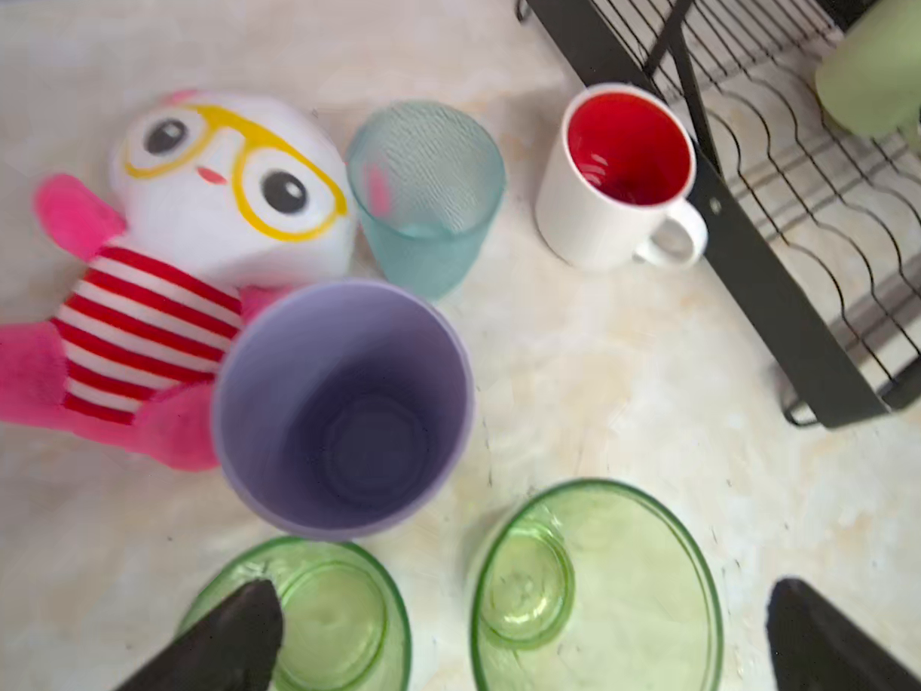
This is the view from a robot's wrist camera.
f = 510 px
horizontal and vertical gripper correction for the green tumbler @ x=337, y=624 ... left 3.7 inches; down 6.4 inches
lateral gap from the gripper to the lavender cup @ x=344, y=413 ... left 4.0 inches
fingertips to the green tumbler @ x=337, y=624 along approach axis ... 4.2 inches
the lavender cup @ x=344, y=413 ahead of fingertips along the approach axis ... 7.0 inches
